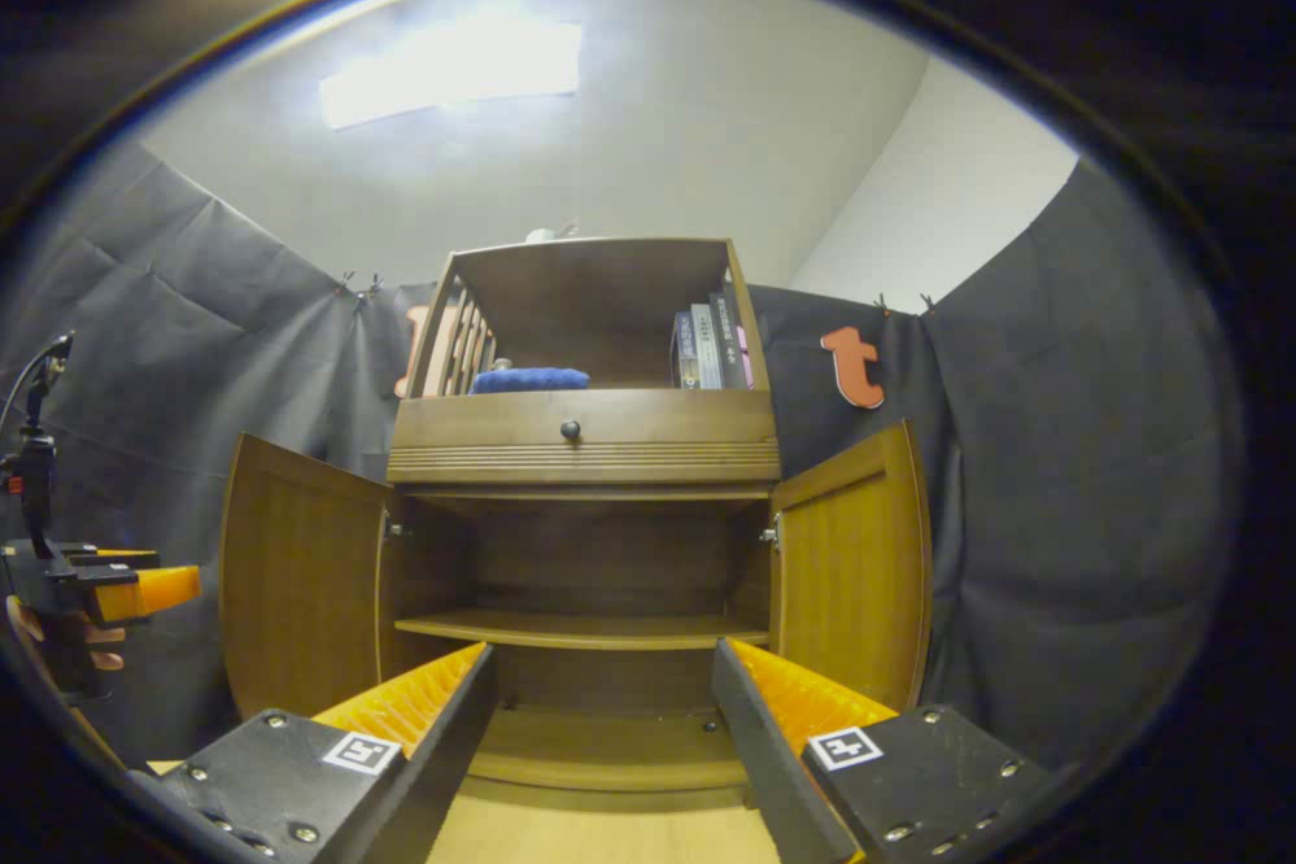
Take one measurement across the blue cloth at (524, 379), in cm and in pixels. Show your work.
Physical size ≈ 17.9 cm
Edge pixels: (473, 382), (587, 376)
Size in pixels = sqrt((587 - 473)^2 + (382 - 376)^2) = 114 px
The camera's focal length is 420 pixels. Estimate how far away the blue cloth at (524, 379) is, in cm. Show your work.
Distance = focal length * physical size / size in pixels = 420 * 17.9 / 114 = 65.9 cm
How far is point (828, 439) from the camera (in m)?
0.976
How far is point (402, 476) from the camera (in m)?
0.544
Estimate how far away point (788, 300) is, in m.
1.081
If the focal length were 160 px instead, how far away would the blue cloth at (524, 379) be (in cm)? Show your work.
Distance = focal length * physical size / size in pixels = 160 * 17.9 / 114 = 25.1 cm
